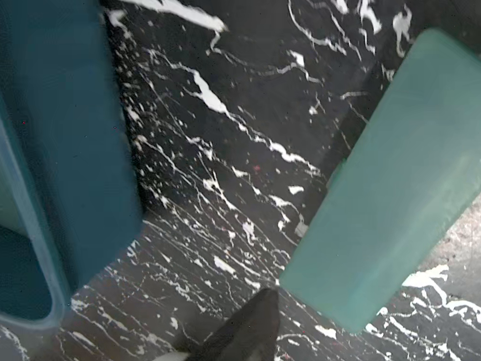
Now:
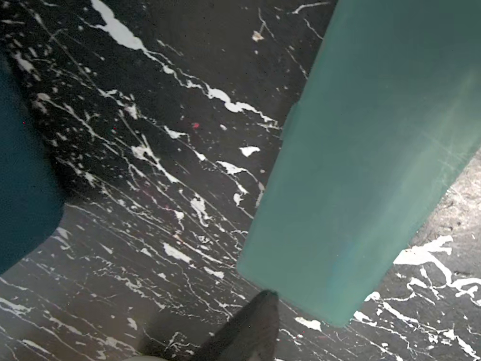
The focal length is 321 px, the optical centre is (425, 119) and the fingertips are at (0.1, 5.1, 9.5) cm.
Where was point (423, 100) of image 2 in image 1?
[430, 174]
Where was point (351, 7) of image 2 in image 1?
[387, 115]
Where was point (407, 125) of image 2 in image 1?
[418, 189]
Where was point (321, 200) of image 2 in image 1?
[352, 234]
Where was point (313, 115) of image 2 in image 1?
[353, 178]
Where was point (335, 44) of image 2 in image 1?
[373, 131]
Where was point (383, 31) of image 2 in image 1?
[406, 126]
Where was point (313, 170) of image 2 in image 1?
[348, 212]
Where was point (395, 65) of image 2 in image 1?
[413, 148]
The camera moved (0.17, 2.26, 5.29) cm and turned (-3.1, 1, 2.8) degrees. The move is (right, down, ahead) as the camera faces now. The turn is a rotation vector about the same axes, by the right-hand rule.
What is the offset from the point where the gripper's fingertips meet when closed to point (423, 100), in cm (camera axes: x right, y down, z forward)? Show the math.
In image 1: (430, 174)
Lens distortion: small, but non-square pixels can throw off triangulation
Estimated depth ≈ 11.8 cm
Right of the camera = (x − centre x) × depth / focal length = (423 − 425) × 11.8 / 321 = -0.1 cm
Down from the camera = (y − centre y) × depth / focal length = (100 − 119) × 11.8 / 321 = -0.7 cm
From the fingertips = (right, down, depth) − fingertips = (-0.1, -0.7, 11.8) − (0.1, 5.1, 9.5) = (-0.2, -5.8, 2.3) cm
Between the fingers? no
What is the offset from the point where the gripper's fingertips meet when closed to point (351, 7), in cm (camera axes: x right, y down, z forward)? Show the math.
In image 1: (387, 115)
Lens distortion: small, but non-square pixels can throw off triangulation
Estimated depth ≈ 10.8 cm
Right of the camera ≈ -2.5 cm
Down from the camera ≈ -3.5 cm
From the fingertips = (right, down, depth) − fingertips = (-2.5, -3.5, 10.8) − (0.1, 5.1, 9.5) = (-2.6, -8.6, 1.3) cm
Between the fingers? no
